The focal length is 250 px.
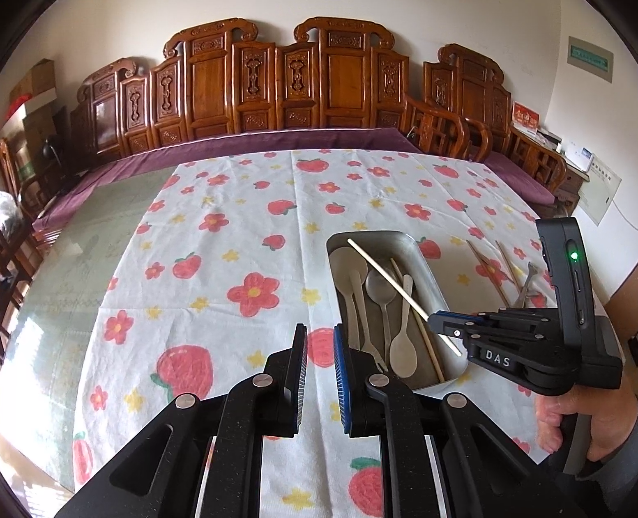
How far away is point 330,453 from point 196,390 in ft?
0.51

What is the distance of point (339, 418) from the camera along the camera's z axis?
0.702 feet

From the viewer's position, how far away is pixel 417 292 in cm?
32.0

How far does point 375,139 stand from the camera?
1064mm

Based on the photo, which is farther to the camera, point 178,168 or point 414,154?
point 414,154

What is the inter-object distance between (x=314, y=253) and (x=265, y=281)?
0.09 meters

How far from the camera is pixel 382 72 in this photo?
3.396 ft

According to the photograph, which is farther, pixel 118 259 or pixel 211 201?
pixel 211 201

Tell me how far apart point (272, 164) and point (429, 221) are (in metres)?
0.39

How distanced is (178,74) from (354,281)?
4.633 feet

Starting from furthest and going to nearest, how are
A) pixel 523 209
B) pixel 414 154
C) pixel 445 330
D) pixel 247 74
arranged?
pixel 247 74 > pixel 414 154 > pixel 523 209 > pixel 445 330

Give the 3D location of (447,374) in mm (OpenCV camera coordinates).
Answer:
(148, 132, 241)

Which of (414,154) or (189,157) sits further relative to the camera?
(189,157)

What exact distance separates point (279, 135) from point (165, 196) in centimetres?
73.8

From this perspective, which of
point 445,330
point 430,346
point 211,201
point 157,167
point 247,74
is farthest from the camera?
point 247,74

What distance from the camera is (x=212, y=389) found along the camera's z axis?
228mm

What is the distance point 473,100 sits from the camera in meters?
1.11

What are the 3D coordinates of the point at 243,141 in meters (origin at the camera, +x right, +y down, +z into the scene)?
(-0.343, -0.536, 1.028)

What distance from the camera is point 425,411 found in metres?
0.07

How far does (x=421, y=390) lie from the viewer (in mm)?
215

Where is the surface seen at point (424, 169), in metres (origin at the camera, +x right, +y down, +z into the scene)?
(0.286, -0.248, 0.619)

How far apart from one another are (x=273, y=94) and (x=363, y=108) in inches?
18.30

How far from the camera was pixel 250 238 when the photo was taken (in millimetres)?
396
